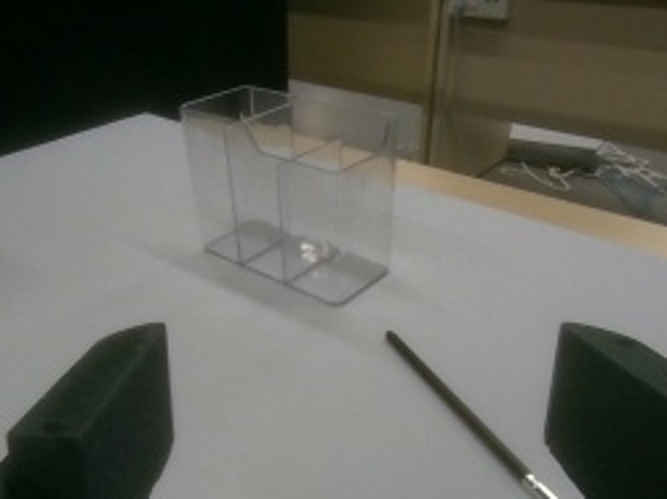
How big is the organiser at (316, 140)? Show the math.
Real size ≈ 12.4 cm
Edge pixels: (288, 94), (288, 284)
Size in the image = 284 - 94 = 190 px
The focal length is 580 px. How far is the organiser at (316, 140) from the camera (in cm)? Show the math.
Depth = focal length * real size / size in the image = 580 * 12.4 / 190 = 37.9 cm
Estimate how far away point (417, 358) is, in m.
0.30
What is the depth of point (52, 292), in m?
0.38
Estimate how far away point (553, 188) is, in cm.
207.3
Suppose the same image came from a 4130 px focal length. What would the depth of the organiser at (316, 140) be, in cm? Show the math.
Depth = focal length * real size / size in the image = 4130 * 12.4 / 190 = 269.5 cm
